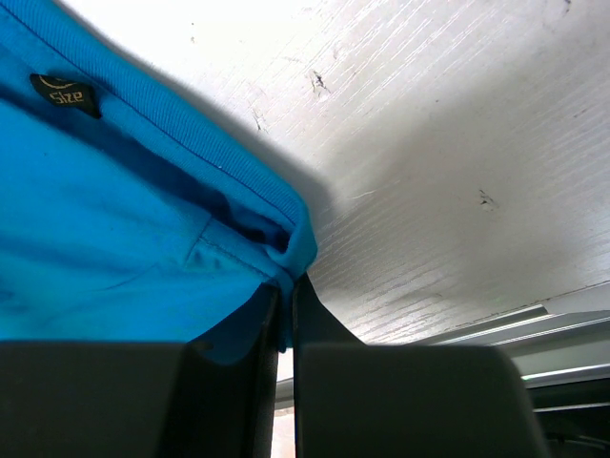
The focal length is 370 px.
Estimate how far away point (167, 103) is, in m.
0.10
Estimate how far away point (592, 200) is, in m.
0.10
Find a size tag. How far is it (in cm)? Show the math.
Pixel: (65, 94)
Opposite edges: (32, 82), (98, 103)
Apparent size = √((98 - 32)² + (103 - 82)²) = 69 px
True size ≈ 1.9 cm
Distance = focal length × true size / apparent size = 370 × 1.9 / 69 = 10.2 cm
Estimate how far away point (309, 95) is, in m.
0.10
